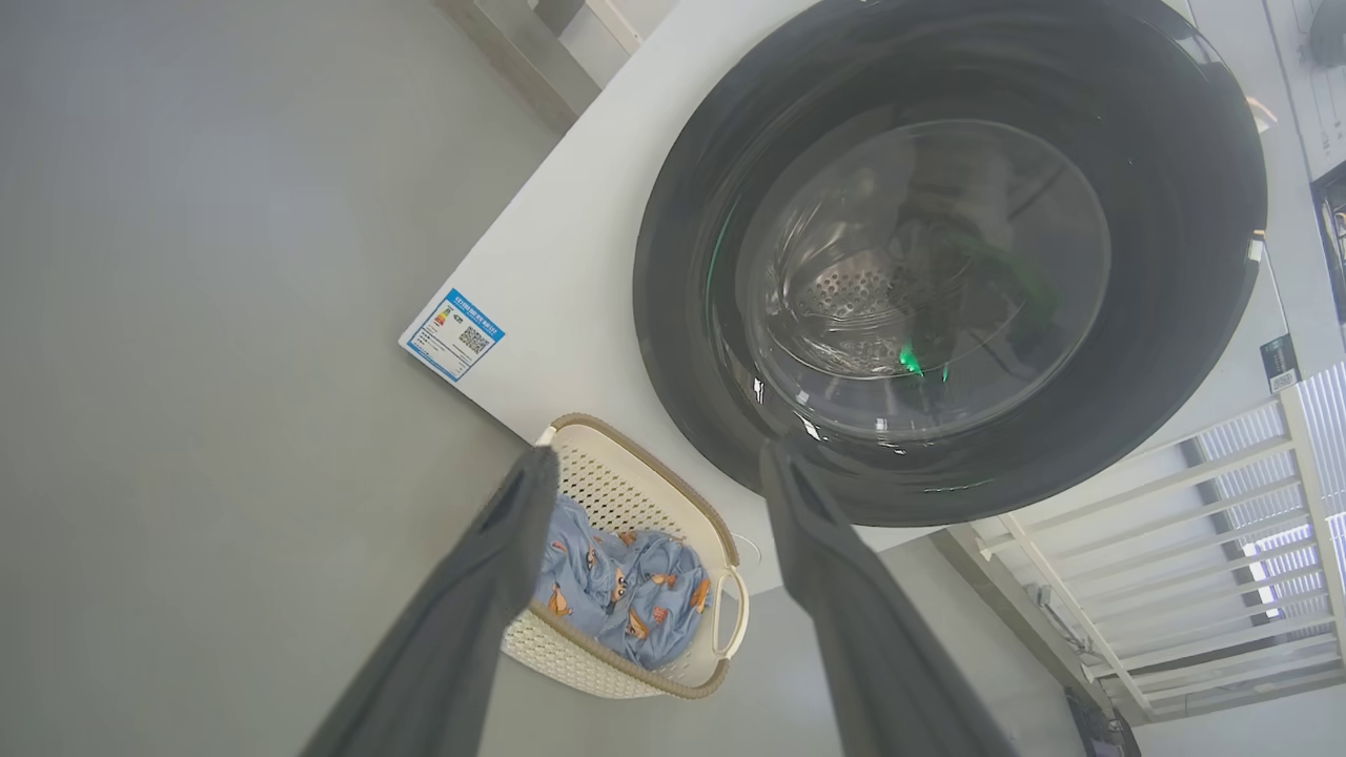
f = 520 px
Input: Suppose the camera sits at the origin with axes x right, y forward, z up. Where, in m, is the blue label sticker?
Output: (-0.224, 0.544, 0.027)
